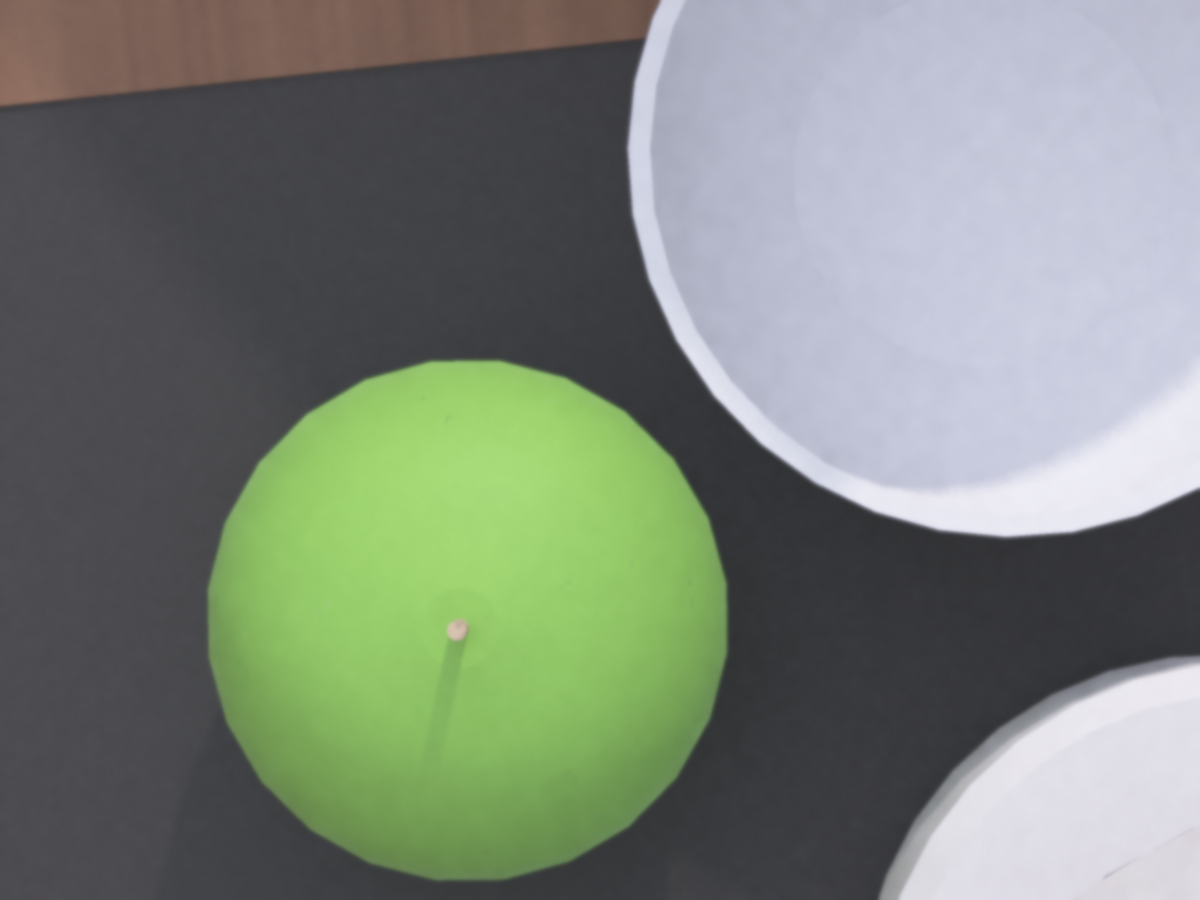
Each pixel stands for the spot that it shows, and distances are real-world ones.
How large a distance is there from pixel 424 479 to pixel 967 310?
10.2 centimetres

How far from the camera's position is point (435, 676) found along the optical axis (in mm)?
511

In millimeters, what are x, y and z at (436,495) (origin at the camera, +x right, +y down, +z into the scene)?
(-22, 6, 515)

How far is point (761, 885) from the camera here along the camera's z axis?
579 mm

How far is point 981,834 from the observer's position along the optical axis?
544mm

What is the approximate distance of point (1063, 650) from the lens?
0.58m

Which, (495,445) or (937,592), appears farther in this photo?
(937,592)

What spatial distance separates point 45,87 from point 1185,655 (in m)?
0.19

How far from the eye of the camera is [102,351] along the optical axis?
58.0 cm

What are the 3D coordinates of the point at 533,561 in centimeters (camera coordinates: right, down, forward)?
(-0.9, 1.5, 51.3)

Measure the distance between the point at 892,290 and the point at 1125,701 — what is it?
74 mm

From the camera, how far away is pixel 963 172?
0.57 meters

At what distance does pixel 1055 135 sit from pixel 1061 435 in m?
0.05

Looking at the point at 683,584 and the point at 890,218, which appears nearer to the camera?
the point at 683,584

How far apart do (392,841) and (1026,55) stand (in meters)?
0.15

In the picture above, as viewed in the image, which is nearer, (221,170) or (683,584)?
(683,584)

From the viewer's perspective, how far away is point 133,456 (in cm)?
58.0

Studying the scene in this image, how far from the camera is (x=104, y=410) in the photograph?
58.0 centimetres

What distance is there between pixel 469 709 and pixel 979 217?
0.395 ft

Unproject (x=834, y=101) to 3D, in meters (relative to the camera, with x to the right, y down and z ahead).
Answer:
(0.035, -0.053, 0.575)

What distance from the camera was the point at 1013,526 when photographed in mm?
534
